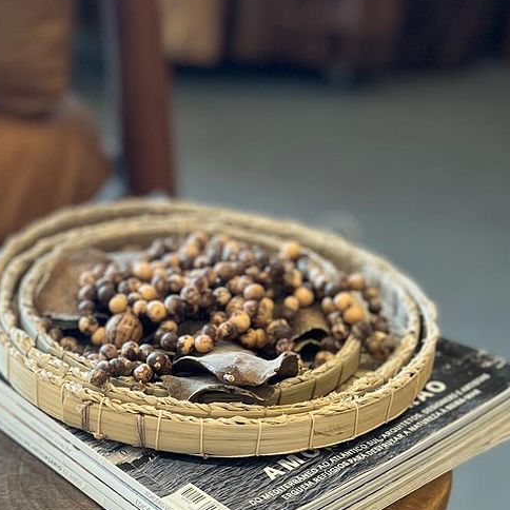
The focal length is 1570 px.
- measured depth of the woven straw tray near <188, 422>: 76.1 centimetres.
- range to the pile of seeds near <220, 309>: 83.0 centimetres.
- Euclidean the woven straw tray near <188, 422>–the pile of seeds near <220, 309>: 9.5 centimetres.
